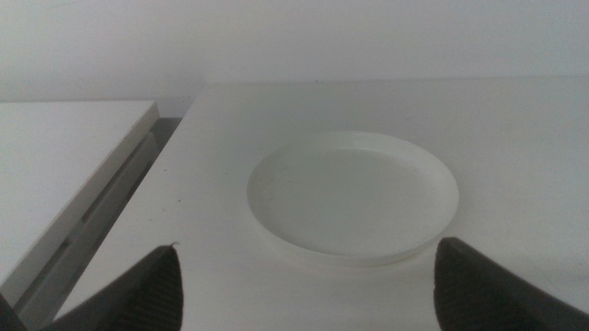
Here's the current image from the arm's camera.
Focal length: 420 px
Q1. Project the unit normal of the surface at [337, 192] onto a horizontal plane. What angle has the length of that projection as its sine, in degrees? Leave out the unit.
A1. 1

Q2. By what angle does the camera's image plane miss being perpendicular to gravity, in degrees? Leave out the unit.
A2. 56

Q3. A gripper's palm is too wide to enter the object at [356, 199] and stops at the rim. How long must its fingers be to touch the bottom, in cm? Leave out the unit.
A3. 1.5

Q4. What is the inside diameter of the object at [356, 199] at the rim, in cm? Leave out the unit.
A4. 17.7

